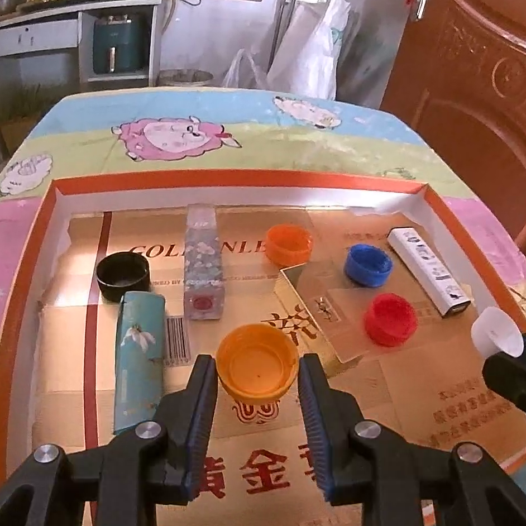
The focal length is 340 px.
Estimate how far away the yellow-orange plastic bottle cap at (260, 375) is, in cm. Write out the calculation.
Physical span ≈ 3.1 cm
Edge pixels: (251, 324), (266, 404)
Span in the image = sqrt((266 - 251)^2 + (404 - 324)^2) = 81 px
Depth = focal length * physical span / span in the image = 340 * 3.1 / 81 = 13.0 cm
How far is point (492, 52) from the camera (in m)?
0.478
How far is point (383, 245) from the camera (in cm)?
24.7
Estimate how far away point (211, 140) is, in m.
0.325
